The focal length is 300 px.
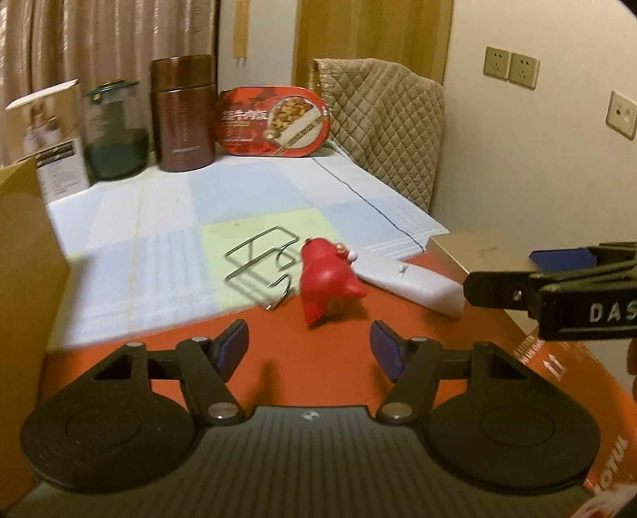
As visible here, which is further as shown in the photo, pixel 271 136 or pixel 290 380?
pixel 271 136

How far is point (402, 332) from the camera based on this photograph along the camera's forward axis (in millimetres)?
225

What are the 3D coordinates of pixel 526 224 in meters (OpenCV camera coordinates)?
(0.583, -0.076, 0.646)

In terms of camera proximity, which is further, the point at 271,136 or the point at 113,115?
the point at 271,136

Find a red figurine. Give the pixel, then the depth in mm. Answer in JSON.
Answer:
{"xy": [327, 279], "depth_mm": 217}

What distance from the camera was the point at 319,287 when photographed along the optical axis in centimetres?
21.5

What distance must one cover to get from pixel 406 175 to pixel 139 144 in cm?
65.0

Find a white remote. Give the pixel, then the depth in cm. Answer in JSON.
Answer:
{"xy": [414, 283], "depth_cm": 25.1}

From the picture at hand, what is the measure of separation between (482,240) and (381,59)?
0.644 m

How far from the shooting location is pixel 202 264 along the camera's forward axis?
272 millimetres

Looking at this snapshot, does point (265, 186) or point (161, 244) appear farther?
point (265, 186)

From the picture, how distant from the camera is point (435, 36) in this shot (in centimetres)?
63.3

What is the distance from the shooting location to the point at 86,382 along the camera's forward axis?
0.191 feet

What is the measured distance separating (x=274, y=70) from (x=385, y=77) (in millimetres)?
268

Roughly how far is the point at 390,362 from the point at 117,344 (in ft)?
0.660

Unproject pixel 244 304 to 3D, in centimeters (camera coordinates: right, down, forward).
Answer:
(-5.4, 4.2, 23.8)

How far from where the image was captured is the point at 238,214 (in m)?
0.350

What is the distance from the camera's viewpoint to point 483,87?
636 millimetres

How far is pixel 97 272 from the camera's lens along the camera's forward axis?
0.806 feet

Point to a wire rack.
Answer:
[259,265]
